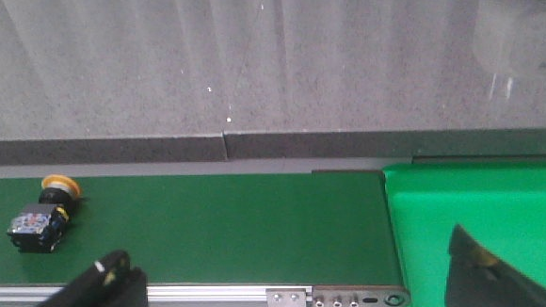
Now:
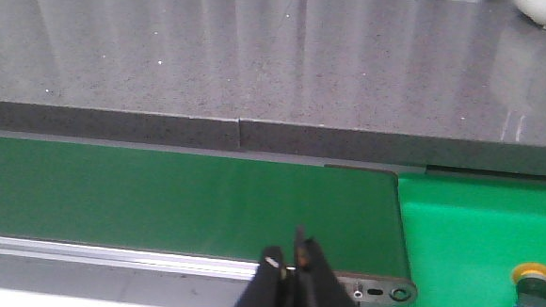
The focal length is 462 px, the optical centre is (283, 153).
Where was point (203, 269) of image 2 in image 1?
[204, 296]
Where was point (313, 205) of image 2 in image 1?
[303, 216]
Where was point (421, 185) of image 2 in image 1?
[409, 176]
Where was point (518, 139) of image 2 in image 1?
[499, 124]
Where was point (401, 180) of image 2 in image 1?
[388, 173]
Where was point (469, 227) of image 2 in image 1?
[459, 212]
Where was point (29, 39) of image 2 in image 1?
[5, 65]
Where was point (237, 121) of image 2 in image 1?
[221, 135]
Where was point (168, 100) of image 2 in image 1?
[152, 120]
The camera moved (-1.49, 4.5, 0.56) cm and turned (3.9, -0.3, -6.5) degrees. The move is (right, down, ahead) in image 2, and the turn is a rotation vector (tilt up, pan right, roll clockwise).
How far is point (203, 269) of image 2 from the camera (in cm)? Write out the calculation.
Same point in image 1: (204, 296)
Lens distortion: small
With the camera's turn undone = (204, 296) rotated by (-3.9, 0.3, 6.5) degrees = (187, 321)
Shift in y = 321 - 269 = 52 px
Pixels from centre = 321 - 153 = 168 px
Depth = (focal length * move down - pixels from centre * move ahead) / shift = (462 * 4.5 - 168 * 0.56) / 52 = (2079 - 94.08) / 52 = 1984.92 / 52 = 38.2 cm
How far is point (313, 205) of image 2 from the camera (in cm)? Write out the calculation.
Same point in image 1: (303, 216)
Lens distortion: small
With the camera's turn undone = (303, 216) rotated by (-3.9, 0.3, 6.5) degrees = (297, 250)
Shift in y = 250 - 205 = 45 px
Pixels from centre = 250 - 153 = 97 px
Depth = (focal length * move down - pixels from centre * move ahead) / shift = (462 * 4.5 - 97 * 0.56) / 45 = (2079 - 54.32) / 45 = 2024.68 / 45 = 45.0 cm
